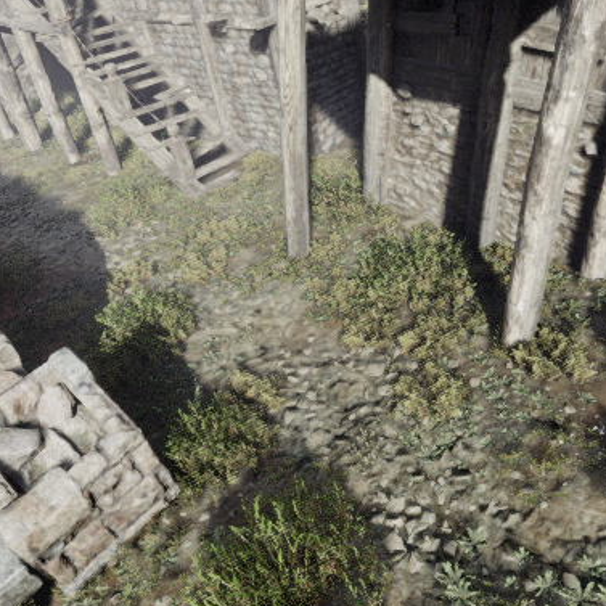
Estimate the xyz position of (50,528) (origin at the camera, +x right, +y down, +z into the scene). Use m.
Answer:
(-2.28, 2.07, 5.31)

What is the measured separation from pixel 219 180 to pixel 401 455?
9.65 metres

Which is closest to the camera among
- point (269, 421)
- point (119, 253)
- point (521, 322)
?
point (521, 322)

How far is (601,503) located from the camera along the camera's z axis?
14.7 feet

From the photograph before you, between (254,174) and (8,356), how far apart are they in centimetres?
781

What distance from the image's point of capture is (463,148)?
332 inches

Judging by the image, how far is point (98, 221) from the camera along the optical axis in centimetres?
1248

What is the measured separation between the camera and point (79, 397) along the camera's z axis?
596 centimetres

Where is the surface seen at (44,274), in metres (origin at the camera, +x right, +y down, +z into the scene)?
(-5.42, -0.66, 12.02)

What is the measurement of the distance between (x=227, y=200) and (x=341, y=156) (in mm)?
3029

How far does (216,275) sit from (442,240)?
4377 millimetres

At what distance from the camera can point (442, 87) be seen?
27.0 feet

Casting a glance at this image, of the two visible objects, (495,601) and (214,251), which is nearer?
(495,601)

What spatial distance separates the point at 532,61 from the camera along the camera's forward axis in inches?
270

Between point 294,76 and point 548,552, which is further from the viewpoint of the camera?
point 294,76

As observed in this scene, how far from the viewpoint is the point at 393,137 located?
9.70 metres

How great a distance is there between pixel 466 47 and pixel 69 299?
28.6 ft

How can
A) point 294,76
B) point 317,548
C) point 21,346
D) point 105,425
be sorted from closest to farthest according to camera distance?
1. point 317,548
2. point 105,425
3. point 294,76
4. point 21,346

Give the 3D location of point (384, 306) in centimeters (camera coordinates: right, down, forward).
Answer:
(138, 4, 835)

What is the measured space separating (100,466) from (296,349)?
3328 mm

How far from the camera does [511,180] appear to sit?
7920 millimetres

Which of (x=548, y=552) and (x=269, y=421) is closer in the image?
(x=548, y=552)

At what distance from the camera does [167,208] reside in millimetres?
12977
